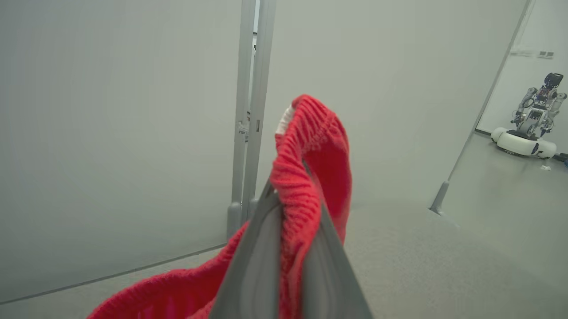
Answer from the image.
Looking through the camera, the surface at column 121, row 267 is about fifty-seven centimetres away.
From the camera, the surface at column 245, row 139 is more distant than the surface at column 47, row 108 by twenty-three centimetres.
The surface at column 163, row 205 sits fifty-six centimetres from the camera.
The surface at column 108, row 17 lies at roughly thirty-seven centimetres from the camera.
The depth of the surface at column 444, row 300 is thirty-two centimetres.
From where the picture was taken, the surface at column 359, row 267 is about thirty-five centimetres away.
